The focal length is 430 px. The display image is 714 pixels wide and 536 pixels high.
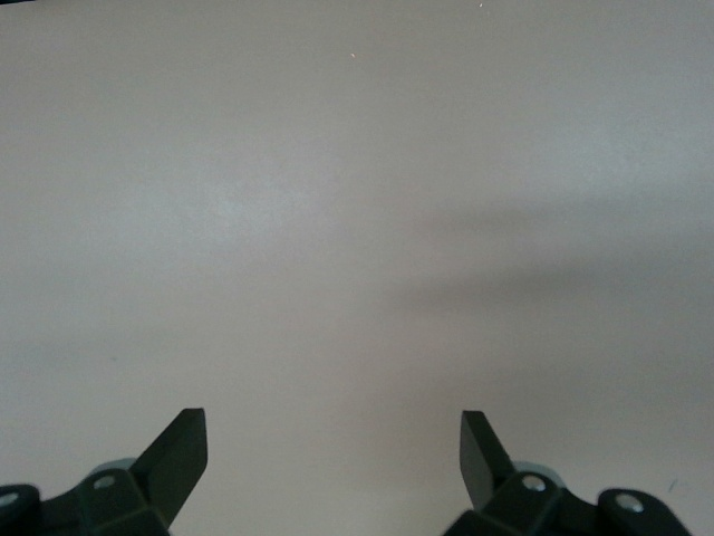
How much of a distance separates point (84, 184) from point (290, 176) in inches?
10.47

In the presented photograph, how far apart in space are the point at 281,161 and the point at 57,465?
530 mm

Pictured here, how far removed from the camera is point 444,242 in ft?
1.722

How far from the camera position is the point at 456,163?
510 millimetres

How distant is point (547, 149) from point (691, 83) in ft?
0.545

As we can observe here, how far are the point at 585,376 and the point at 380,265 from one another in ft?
0.961

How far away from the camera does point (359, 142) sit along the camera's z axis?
51.4 centimetres

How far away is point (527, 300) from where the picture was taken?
0.529 m

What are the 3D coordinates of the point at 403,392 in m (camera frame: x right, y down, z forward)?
(0.056, 0.153, 0.560)

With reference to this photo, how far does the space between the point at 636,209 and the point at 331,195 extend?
358 mm

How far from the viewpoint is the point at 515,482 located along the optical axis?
0.096 meters

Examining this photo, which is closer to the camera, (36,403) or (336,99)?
(336,99)

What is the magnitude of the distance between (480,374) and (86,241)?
1.751 feet

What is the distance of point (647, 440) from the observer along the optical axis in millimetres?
547

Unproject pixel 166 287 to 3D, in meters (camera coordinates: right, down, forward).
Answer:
(-0.250, 0.018, 0.557)

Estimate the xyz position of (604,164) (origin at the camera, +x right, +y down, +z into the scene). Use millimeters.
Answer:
(282, -126, 497)

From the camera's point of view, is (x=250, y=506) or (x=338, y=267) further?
(x=250, y=506)

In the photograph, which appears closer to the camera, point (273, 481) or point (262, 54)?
point (262, 54)

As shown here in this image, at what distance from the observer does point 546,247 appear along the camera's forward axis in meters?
0.516

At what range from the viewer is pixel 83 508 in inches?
3.52

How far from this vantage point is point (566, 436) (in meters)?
0.554
